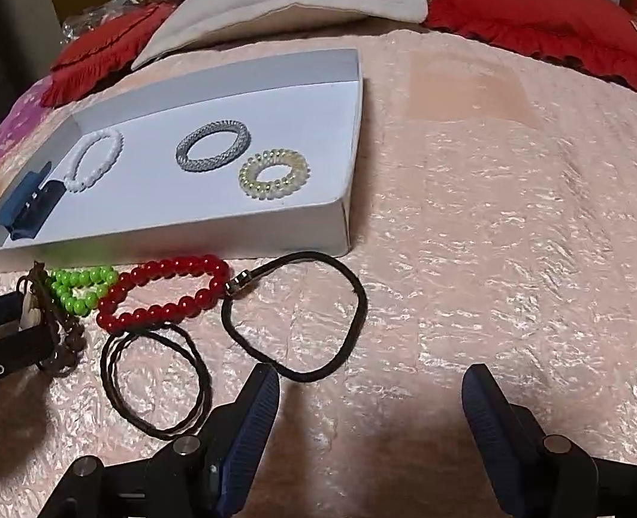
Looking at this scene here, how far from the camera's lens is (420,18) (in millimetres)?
344

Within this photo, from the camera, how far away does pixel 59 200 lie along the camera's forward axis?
10.75 inches

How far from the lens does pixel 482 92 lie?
10.21 inches

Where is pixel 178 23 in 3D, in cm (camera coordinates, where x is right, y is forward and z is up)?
(-21.6, 43.6, 34.4)

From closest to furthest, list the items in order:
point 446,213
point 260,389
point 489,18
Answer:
point 260,389
point 446,213
point 489,18

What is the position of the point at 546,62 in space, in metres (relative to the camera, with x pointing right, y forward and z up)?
(0.244, 0.311, 0.225)

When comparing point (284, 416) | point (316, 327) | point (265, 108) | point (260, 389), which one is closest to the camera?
point (260, 389)

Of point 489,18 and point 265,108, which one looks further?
point 489,18

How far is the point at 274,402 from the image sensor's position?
0.112 meters

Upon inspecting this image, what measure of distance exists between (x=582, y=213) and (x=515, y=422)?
0.150 meters

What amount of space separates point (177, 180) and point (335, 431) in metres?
0.198

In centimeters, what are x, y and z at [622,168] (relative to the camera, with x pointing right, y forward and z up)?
(20.7, 18.7, 6.7)

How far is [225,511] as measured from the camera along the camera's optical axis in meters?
0.064

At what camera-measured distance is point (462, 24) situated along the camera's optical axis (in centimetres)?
37.4

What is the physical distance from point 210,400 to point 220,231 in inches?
3.00

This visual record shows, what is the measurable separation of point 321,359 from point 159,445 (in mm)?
79

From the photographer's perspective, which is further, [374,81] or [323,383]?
[374,81]

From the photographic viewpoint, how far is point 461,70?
0.287m

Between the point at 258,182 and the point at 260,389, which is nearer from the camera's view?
the point at 260,389

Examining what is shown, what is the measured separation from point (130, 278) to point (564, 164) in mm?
271

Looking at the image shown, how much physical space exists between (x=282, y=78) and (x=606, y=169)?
0.903 ft

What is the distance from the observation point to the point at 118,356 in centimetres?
16.0

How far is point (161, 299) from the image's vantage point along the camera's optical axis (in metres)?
0.180
